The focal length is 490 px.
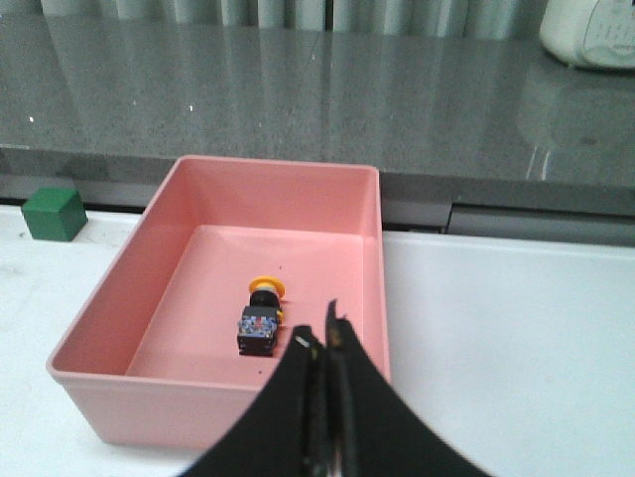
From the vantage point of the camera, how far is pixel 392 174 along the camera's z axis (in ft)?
1.936

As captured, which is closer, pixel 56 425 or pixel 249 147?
pixel 56 425

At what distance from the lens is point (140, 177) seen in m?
0.616

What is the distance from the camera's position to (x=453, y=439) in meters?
0.413

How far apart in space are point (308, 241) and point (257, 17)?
73.1 cm

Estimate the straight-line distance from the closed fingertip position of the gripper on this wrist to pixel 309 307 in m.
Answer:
0.410

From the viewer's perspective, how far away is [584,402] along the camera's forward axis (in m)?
0.444

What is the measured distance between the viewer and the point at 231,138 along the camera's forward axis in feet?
2.101

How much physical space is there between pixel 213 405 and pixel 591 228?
515 millimetres

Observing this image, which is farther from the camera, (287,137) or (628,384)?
(287,137)

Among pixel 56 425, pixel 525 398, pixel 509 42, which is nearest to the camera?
pixel 56 425

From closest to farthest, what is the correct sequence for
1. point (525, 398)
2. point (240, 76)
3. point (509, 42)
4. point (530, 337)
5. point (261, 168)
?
1. point (525, 398)
2. point (530, 337)
3. point (261, 168)
4. point (240, 76)
5. point (509, 42)

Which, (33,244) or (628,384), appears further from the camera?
(33,244)

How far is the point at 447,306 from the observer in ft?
1.759

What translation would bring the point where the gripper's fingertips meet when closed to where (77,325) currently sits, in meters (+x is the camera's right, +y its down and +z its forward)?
(-0.182, 0.043, 0.256)

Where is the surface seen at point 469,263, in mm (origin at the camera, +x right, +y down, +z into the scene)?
(188, 45, 594)

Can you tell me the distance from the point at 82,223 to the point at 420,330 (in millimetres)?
437

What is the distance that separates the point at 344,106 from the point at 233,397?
51.2 cm

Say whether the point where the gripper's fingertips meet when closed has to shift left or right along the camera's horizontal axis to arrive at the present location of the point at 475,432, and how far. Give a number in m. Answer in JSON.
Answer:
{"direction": "right", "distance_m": 0.134}

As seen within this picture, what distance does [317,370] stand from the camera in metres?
0.092

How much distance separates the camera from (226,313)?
51.2 centimetres

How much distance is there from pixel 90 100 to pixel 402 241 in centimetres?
49.7

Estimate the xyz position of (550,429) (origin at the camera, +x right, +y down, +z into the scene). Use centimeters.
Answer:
(20.2, 17.3, 42.2)

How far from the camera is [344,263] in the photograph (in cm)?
58.3

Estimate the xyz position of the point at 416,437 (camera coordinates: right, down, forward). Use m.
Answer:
(0.014, 0.029, 0.069)

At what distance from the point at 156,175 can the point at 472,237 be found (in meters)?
0.413

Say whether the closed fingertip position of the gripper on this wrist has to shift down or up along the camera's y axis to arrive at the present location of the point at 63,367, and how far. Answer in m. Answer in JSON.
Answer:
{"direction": "down", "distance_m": 0.069}
